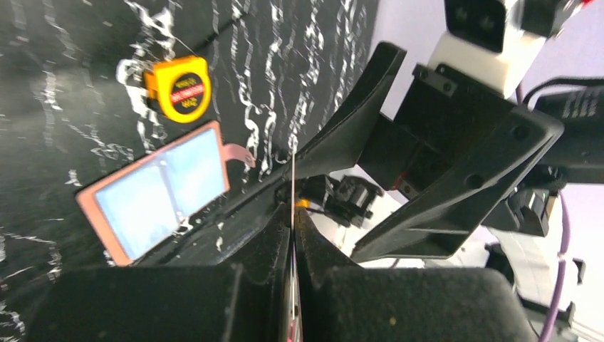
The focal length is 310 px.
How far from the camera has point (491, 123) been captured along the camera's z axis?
0.181 meters

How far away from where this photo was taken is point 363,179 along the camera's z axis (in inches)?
21.85

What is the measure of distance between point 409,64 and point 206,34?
0.508 m

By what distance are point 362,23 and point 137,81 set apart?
45.6 centimetres

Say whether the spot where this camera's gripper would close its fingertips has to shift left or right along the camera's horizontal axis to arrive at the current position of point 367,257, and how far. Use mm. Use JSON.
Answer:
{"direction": "right", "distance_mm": 44}

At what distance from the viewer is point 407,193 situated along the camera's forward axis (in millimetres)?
235

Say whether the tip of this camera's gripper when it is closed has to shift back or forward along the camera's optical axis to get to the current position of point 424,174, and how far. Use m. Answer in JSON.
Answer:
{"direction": "forward", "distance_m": 0.074}

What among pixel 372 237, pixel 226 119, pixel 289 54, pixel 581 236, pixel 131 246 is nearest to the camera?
pixel 372 237

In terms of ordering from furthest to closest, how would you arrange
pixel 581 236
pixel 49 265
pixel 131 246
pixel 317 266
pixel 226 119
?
pixel 581 236
pixel 226 119
pixel 131 246
pixel 49 265
pixel 317 266

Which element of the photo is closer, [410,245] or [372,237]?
[372,237]

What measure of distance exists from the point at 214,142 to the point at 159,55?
0.112 m

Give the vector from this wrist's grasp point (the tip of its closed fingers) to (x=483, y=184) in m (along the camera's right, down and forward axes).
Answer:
(0.102, -0.012, 0.014)

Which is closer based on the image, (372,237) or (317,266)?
(317,266)

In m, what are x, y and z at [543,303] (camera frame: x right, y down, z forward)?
(0.314, 0.164, 0.386)

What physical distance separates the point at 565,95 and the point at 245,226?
42.5 centimetres

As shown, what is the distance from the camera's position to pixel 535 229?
27.8 centimetres

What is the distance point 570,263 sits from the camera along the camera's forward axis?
1.179 ft

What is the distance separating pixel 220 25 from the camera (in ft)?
1.025

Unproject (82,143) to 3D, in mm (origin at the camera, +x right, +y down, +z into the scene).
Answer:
(-172, -24, 244)

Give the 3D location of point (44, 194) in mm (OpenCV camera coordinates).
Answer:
(-194, 16, 235)

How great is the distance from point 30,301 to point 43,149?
5.33 inches

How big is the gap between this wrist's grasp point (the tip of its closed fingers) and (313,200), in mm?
445

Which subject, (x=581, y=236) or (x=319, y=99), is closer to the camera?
(x=319, y=99)

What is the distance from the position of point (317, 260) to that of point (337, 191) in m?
0.495

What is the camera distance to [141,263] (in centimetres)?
34.5

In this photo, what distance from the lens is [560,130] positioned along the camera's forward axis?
0.154 metres

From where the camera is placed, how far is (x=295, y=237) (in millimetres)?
104
